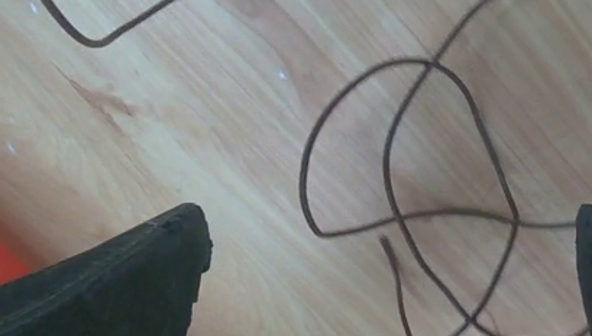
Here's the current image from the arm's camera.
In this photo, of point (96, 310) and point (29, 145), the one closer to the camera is point (96, 310).
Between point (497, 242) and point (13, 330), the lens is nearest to point (13, 330).
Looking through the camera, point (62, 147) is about 0.233 m away.
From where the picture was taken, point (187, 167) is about 0.222 m away.
